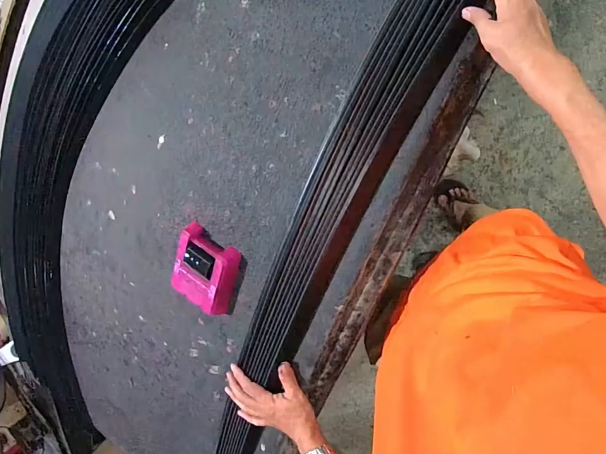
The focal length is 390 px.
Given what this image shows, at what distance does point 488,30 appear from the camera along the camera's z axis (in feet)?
1.073

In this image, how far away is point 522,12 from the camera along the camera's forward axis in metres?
0.292

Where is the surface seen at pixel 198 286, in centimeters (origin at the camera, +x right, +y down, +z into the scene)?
(-16.4, 9.0, 57.2)

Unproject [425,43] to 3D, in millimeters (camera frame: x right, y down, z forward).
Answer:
(130, -210, 392)

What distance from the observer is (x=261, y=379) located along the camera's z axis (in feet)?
1.876

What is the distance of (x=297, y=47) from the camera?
47.9 cm

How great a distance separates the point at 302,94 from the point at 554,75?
309 mm

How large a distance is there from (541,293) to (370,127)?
0.263 meters

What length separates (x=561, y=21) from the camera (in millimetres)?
926

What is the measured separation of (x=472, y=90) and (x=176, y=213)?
1.560ft

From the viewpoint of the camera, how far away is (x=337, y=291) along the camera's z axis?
52.3 centimetres

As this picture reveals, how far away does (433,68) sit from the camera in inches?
15.87

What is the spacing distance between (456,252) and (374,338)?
24.5cm

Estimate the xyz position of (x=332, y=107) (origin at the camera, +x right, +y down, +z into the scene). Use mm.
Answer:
(32, -147, 470)

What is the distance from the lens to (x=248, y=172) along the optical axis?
54.1 cm

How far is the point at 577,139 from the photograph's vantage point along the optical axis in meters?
0.290

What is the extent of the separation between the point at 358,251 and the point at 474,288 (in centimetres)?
16.6
